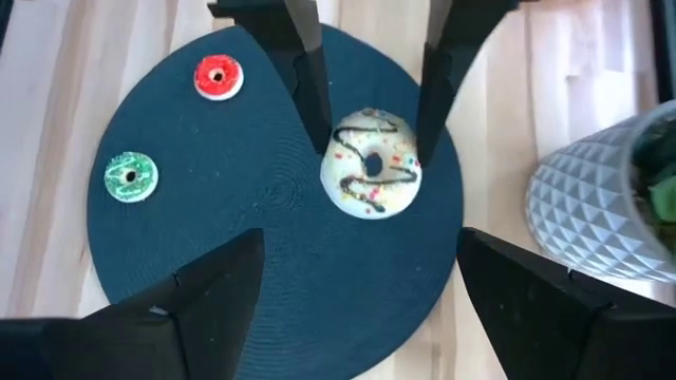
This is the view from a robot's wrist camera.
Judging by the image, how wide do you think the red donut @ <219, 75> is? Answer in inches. 1.9 inches.
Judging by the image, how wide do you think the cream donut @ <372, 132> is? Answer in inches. 1.7 inches.
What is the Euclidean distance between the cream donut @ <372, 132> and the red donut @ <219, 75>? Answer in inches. 10.7 inches.
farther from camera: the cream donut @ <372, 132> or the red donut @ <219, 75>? The red donut.
